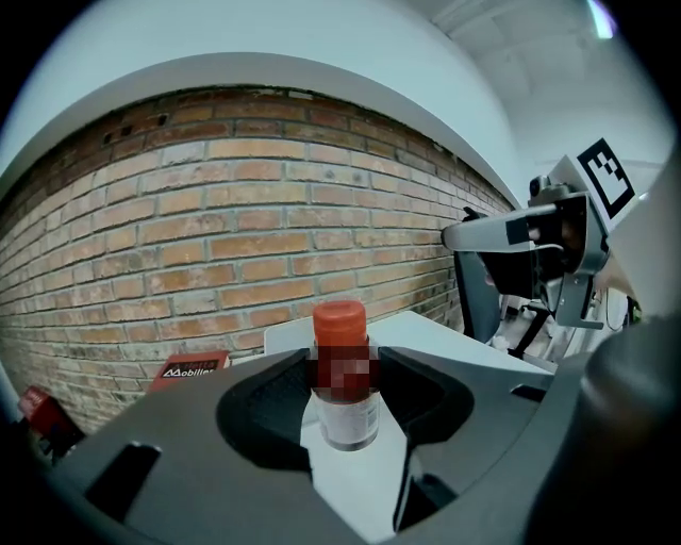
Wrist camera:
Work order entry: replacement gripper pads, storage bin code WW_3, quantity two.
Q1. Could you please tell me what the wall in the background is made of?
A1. Bricks

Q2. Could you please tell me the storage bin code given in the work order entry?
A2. The storage bin code is WW_3.

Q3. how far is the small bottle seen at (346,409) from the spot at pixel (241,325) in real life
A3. around 36.0 centimetres

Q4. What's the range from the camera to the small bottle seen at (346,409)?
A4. around 7.7 centimetres

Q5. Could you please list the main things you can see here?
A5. Gripper, red-capped container, robot arm, brick wall, white table

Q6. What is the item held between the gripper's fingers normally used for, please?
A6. Storing something inside it

